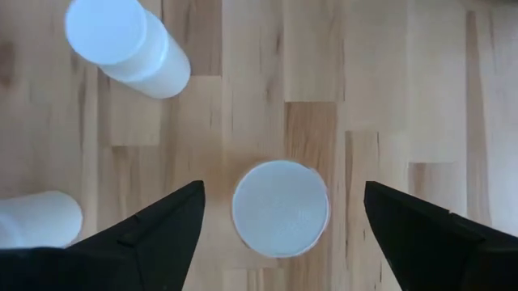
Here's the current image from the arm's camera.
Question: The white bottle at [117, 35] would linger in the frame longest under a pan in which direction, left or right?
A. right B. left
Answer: B

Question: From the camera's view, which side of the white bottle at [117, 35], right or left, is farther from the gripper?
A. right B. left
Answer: B

